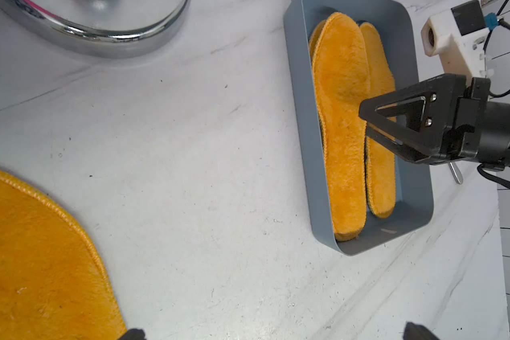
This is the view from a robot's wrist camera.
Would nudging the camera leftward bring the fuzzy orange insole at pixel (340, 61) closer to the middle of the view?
No.
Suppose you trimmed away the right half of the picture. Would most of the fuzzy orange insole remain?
No.
